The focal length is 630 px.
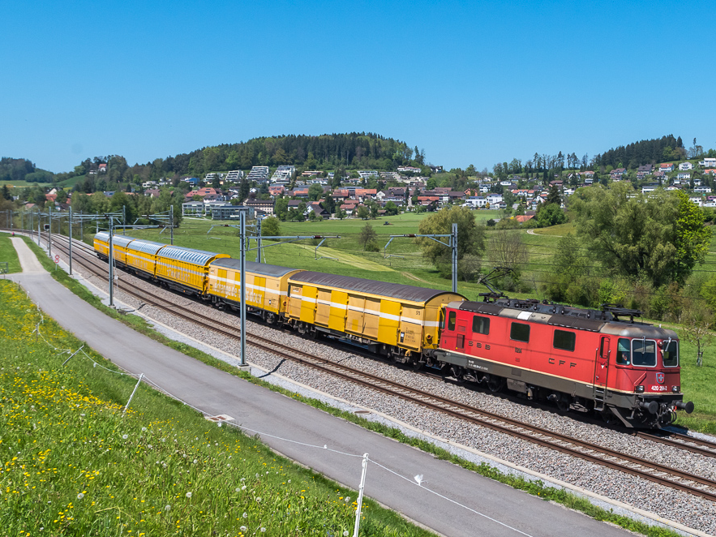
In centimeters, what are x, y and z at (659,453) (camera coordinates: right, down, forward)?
(934, 573, 1888)

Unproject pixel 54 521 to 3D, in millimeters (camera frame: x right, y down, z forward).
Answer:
(-4139, 3478, 8992)

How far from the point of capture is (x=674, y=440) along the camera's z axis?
1987 centimetres

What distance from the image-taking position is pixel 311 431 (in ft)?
69.5

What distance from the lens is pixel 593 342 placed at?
2121 centimetres

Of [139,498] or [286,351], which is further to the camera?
[286,351]

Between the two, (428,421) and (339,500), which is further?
(428,421)

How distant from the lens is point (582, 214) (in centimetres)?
7103

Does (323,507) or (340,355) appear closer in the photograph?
(323,507)

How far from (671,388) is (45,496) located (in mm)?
18835

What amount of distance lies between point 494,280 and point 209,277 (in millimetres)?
37062

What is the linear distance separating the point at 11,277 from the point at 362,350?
4357cm

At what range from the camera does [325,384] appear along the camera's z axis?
2770cm

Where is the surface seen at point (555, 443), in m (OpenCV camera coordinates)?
(6.31, 5.61, 19.77)

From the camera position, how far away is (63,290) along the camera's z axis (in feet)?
183

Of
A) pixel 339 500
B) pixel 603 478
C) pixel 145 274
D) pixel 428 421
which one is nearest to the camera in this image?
pixel 339 500

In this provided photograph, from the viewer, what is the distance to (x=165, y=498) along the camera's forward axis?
10748mm

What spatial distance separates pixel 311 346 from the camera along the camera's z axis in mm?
35727

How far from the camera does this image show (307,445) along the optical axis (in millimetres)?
19812

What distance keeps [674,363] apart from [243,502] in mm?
16033

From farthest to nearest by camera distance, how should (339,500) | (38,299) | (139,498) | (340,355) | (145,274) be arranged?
(145,274) → (38,299) → (340,355) → (339,500) → (139,498)

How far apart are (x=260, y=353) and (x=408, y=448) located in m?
16.0

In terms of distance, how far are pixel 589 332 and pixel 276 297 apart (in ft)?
76.2
